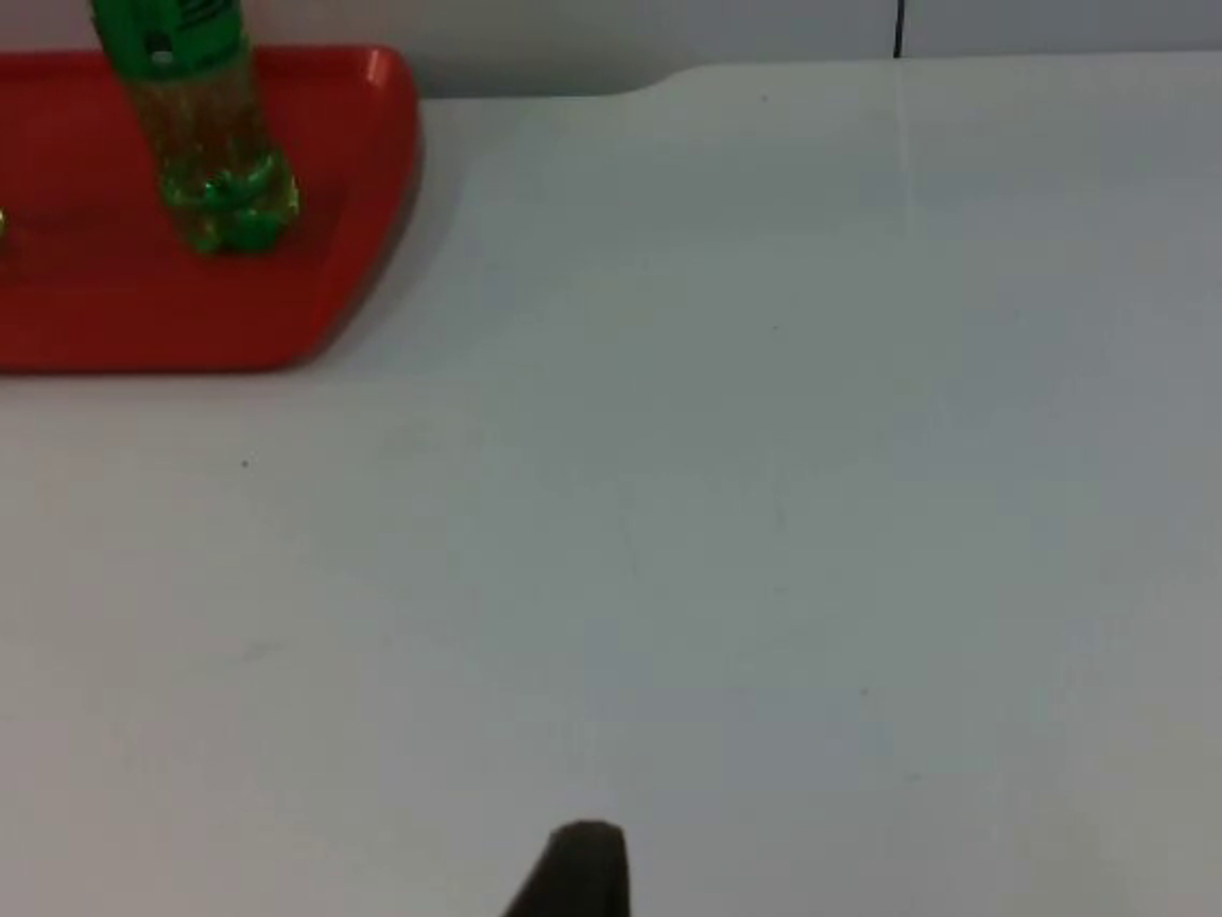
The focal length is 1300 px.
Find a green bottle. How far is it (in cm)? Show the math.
Location: (179, 54)
Edges: (147, 134), (258, 100)
Size in the image = √((258 - 147)² + (134 - 100)²) = 116 px
Physical size ≈ 5.1 cm
Depth = focal length · physical size / size in the image = 1300 · 5.1 / 116 = 57.2 cm
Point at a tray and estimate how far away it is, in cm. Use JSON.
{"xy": [102, 288], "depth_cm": 61.8}
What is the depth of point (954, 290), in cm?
59.5
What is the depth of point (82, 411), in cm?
57.1
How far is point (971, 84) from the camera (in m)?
0.70
